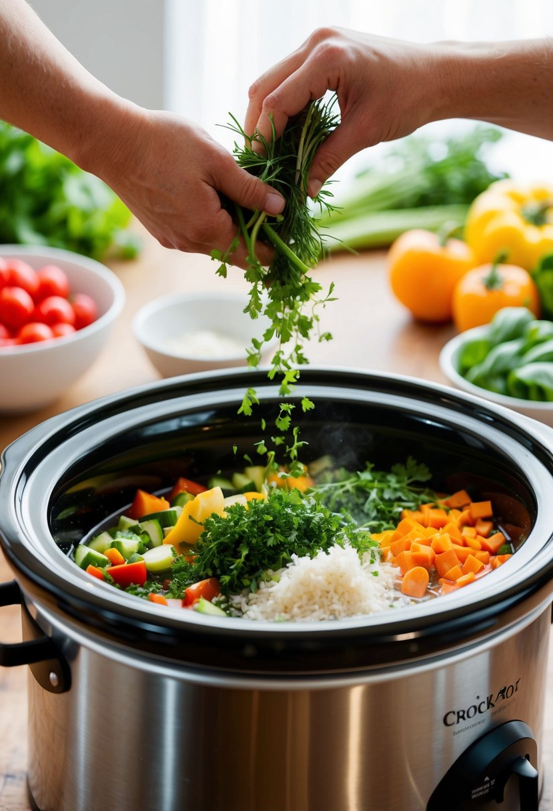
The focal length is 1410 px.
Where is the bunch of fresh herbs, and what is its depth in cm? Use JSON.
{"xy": [285, 239], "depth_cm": 91.4}
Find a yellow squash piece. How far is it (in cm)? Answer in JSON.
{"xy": [195, 517], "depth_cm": 90.6}
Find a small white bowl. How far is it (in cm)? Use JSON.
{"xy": [198, 331], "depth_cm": 133.1}
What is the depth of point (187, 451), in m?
0.974
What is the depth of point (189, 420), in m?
0.963
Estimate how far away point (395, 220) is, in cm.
163.6
